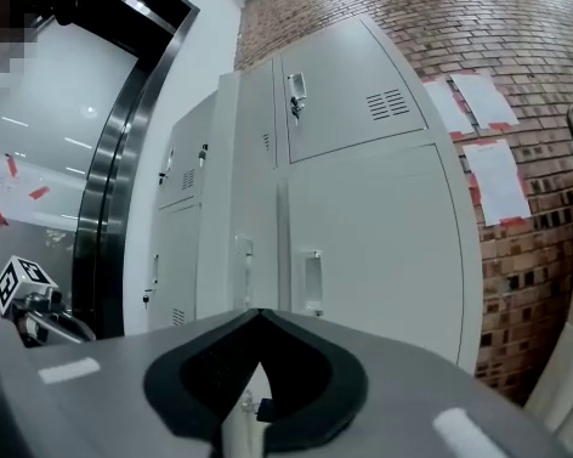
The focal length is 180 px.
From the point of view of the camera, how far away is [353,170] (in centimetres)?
29.5

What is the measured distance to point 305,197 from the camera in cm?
32.8

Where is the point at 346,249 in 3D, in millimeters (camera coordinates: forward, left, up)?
(282, -94, -32)

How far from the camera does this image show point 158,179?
688mm

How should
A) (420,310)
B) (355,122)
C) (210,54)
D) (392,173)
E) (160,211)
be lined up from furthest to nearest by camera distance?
1. (210,54)
2. (160,211)
3. (355,122)
4. (392,173)
5. (420,310)

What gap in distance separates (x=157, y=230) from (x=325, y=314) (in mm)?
659

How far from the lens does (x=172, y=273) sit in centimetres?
51.0

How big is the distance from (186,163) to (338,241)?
0.58 m

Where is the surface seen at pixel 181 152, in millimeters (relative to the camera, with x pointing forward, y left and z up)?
(605, 401, 295)

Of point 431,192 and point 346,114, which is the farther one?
point 346,114

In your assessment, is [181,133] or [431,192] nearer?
[431,192]

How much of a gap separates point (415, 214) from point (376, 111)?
0.20m

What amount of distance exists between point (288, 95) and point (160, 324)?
813 millimetres

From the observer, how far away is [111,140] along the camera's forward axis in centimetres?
61.5

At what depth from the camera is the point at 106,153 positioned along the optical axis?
0.60 m

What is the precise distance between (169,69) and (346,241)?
122.6 centimetres

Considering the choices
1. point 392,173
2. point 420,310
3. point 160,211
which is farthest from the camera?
point 160,211

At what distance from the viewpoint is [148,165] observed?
0.65 meters

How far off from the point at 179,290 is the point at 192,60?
4.751 ft

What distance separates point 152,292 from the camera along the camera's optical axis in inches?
22.33

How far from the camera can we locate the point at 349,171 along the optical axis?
0.30 meters

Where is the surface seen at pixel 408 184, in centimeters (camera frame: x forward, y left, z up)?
(25.1, -18.7, 6.6)

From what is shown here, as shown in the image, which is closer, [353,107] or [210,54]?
[353,107]
